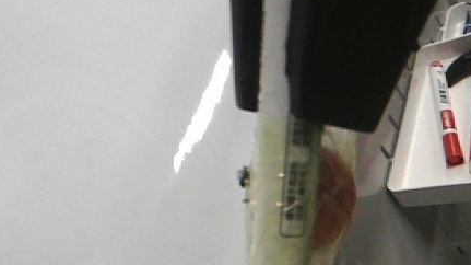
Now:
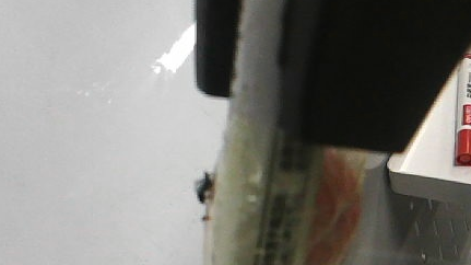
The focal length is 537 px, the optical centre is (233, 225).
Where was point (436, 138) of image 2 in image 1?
[425, 148]
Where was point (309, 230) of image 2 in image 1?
moved
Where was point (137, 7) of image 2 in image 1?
[128, 157]
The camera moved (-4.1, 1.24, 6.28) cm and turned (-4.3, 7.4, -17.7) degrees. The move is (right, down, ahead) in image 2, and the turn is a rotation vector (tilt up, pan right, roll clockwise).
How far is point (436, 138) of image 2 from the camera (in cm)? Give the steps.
Same point in image 1: (425, 148)
Lens distortion: small
Without the rotation = (425, 148) rotated by (4.3, -7.4, 17.7) degrees = (372, 161)
Shift in x = 372 - 436 = -64 px
Pixels from centre = 372 - 233 = 139 px
Depth = (focal length * move right - pixels from centre * move ahead) / shift = (537 * (-4.1) - 139 * 6.28) / (-64) = (-2201.7 - 872.92) / (-64) = -3074.62 / (-64) = 48.0 cm
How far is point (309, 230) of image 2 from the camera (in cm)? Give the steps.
Same point in image 1: it moved, so can't triangulate
Depth ~ 8.6 cm
